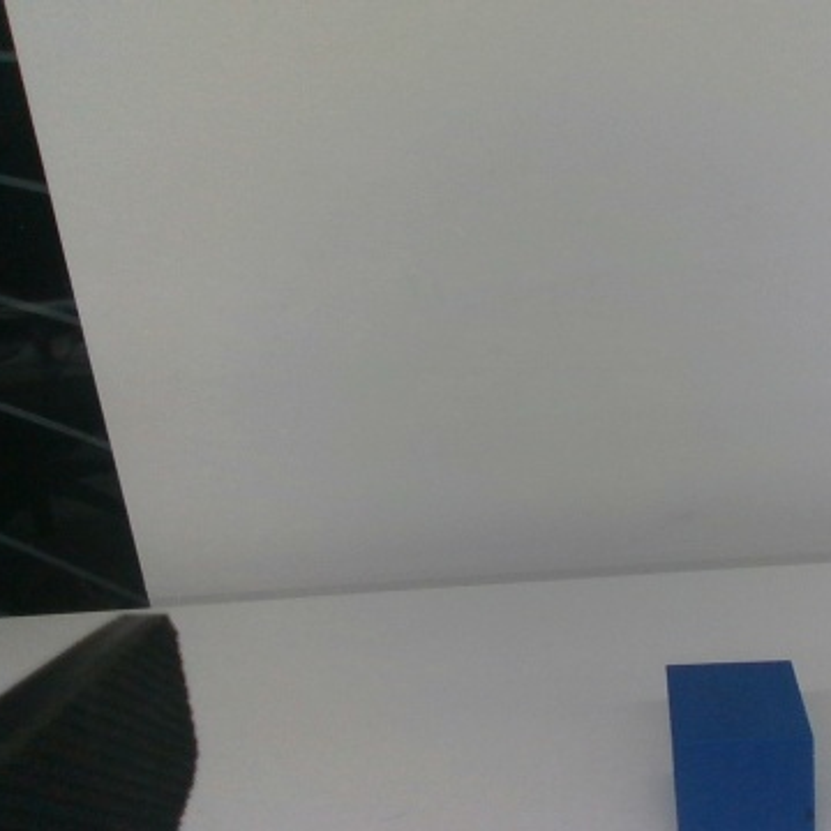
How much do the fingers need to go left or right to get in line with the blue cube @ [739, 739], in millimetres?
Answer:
right 61 millimetres
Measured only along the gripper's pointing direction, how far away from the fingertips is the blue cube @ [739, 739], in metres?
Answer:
approximately 0.20 metres
